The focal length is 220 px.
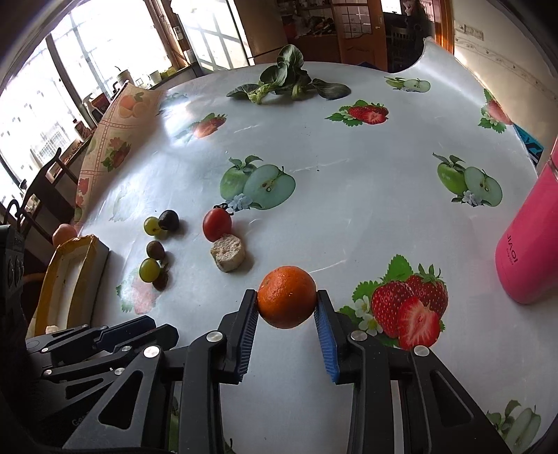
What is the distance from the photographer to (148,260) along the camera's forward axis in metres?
0.195

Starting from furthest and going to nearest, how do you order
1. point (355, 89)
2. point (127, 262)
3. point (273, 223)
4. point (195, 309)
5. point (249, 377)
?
point (355, 89)
point (127, 262)
point (273, 223)
point (195, 309)
point (249, 377)

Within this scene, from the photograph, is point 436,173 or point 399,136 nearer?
point 436,173

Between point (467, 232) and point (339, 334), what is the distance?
0.543 feet

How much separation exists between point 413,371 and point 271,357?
10.3 cm

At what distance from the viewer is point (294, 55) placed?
0.282 m

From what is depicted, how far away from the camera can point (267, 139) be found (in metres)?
0.267

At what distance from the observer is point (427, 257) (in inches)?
5.72

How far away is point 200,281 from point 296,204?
12.1cm

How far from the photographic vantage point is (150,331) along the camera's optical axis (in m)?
0.124

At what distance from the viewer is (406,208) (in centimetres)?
17.5

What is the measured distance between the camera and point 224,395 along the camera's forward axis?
0.125m

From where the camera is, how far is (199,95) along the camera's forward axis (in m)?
0.367

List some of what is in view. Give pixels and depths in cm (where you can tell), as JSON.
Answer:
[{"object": "glossy tablecloth", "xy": [349, 147], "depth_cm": 23.3}, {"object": "orange", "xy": [287, 297], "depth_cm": 10.5}, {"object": "windows", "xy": [45, 115]}]

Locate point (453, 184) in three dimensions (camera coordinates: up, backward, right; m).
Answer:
(0.059, -0.173, 0.182)

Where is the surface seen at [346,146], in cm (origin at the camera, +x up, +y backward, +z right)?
(11.2, -23.5, 7.4)

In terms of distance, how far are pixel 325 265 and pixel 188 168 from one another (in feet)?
0.777

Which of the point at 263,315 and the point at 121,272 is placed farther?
the point at 121,272
